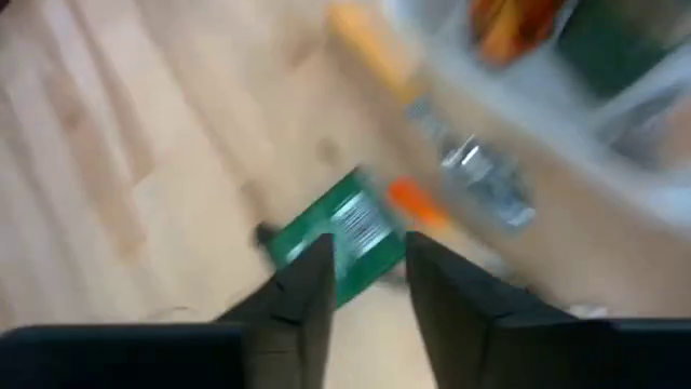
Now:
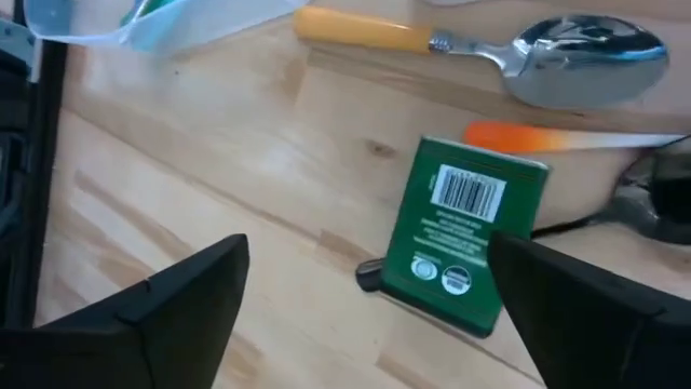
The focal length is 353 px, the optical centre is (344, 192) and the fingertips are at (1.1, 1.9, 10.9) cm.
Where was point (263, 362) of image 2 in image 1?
[143, 246]
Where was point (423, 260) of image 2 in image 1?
[303, 247]
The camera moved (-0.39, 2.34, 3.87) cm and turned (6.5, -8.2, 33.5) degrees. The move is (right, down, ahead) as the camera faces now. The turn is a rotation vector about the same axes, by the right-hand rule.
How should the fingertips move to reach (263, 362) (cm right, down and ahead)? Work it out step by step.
In image 1: (143, 246)
Lens distortion: small
Corrected for the turn = (143, 246) rotated by (-6.5, 8.2, -33.5) degrees = (268, 368)
Parallax in y = 368 − 362 = 6 px, too small to triangulate
Estimated depth ≈ 26.5 cm
Right of the camera = (x − centre x) × depth ÷ focal length = (263 − 344) × 26.5 ÷ 353 = -6.1 cm
Down from the camera = (y − centre y) × depth ÷ focal length = (362 − 192) × 26.5 ÷ 353 = 12.8 cm
Offset = (right, down, depth) − fingertips = (-6.1, 12.8, 26.5) − (1.1, 1.9, 10.9) = (-7.2, 10.9, 15.6) cm
Between the fingers? no
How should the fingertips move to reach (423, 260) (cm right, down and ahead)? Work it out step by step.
In image 1: (303, 247)
Lens distortion: small
Corrected for the turn = (303, 247) rotated by (-6.5, 8.2, -33.5) degrees = (400, 286)
Parallax in y = 286 − 260 = 26 px
Pixels from centre = 286 − 192 = 94 px
Depth = (focal length × move down − pixels from centre × move ahead) ÷ parallax = (353 × 2.34 − 94 × 3.87) ÷ 26 = (826.02 − 363.78) ÷ 26 = 462.24 ÷ 26 = 17.8 cm
Right of the camera = (x − centre x) × depth ÷ focal length = (423 − 344) × 17.8 ÷ 353 = 4.0 cm
Down from the camera = (y − centre y) × depth ÷ focal length = (260 − 192) × 17.8 ÷ 353 = 3.4 cm
Offset = (right, down, depth) − fingertips = (4.0, 3.4, 17.8) − (1.1, 1.9, 10.9) = (2.9, 1.5, 6.9) cm
Between the fingers? no
